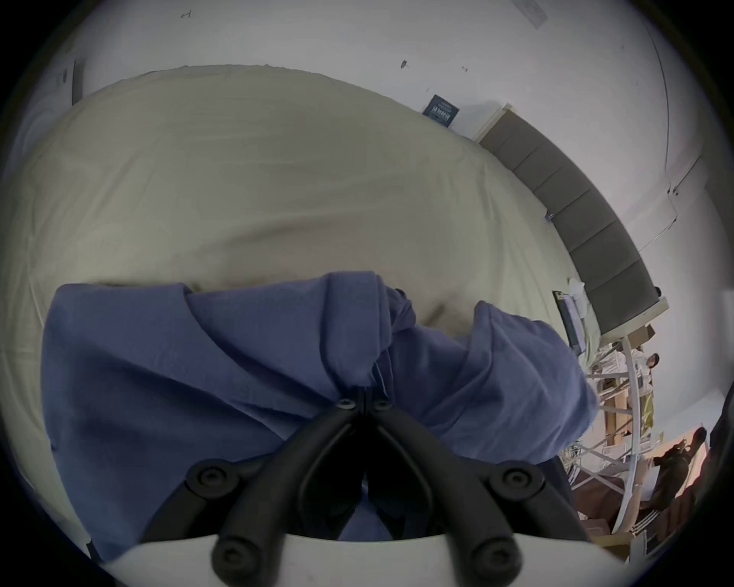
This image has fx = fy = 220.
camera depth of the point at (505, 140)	76.8 cm
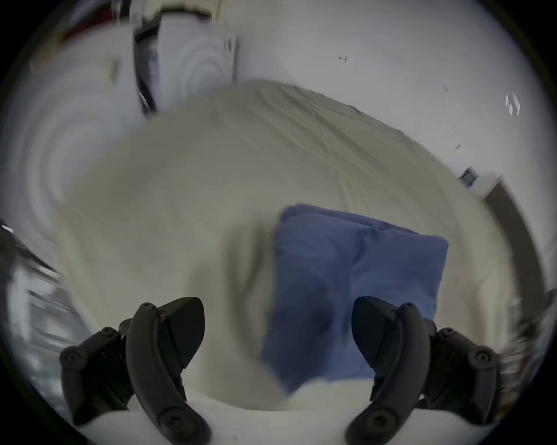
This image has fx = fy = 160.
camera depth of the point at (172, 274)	20.1 cm
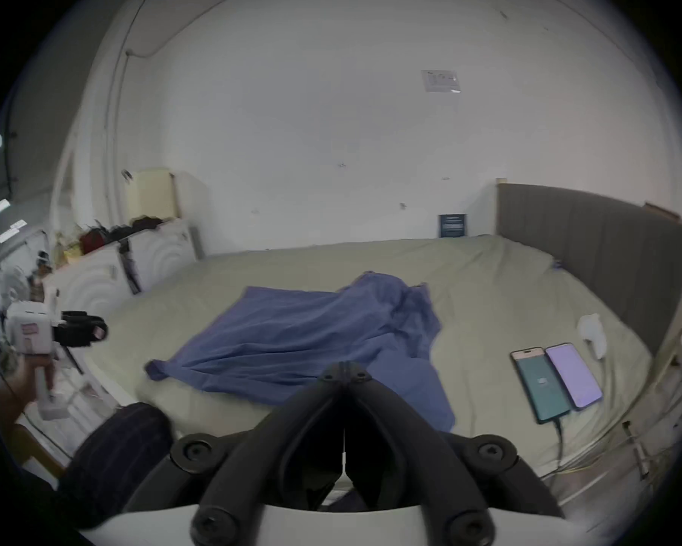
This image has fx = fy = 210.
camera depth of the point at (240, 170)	130.2 cm
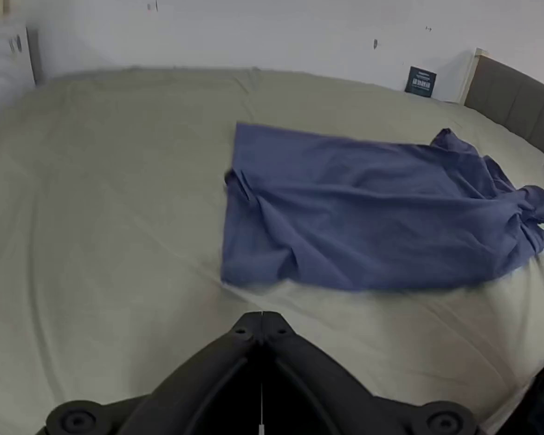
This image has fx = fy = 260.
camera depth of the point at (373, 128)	49.7 cm
